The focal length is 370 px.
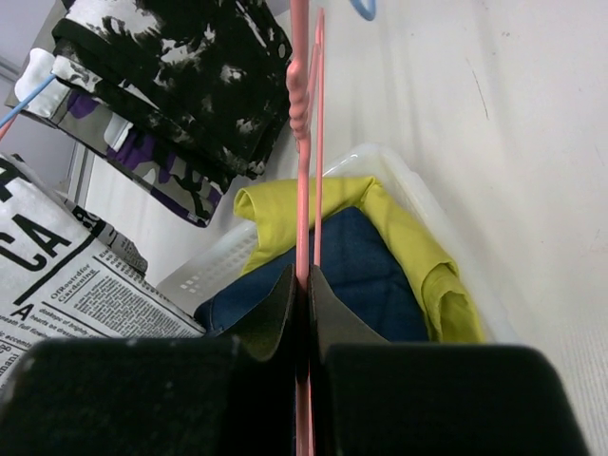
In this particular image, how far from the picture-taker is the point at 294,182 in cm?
35.9

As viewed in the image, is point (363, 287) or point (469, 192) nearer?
point (363, 287)

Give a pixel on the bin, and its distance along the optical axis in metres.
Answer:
(214, 255), 0.414 metres

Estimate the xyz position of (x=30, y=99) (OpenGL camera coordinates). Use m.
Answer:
(-0.240, 0.113, -0.318)

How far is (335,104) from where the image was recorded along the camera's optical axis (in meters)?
0.54

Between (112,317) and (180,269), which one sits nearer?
(112,317)

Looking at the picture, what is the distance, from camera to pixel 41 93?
32.5cm

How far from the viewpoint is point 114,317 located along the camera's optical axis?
1.090 ft

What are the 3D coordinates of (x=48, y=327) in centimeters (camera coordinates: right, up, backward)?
(-21.1, -7.9, -29.8)

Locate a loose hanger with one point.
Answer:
[301, 114]

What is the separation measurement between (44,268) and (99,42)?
191 millimetres

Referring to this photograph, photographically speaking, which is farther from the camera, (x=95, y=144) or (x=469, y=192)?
(x=469, y=192)

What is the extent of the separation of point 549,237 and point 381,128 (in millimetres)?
237

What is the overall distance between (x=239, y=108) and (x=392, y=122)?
0.20m

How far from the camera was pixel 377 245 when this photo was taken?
0.33 meters

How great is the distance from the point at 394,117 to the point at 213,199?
25.7 centimetres

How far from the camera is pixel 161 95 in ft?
1.19

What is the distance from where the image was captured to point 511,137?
1.316 feet

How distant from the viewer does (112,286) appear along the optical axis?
324 mm
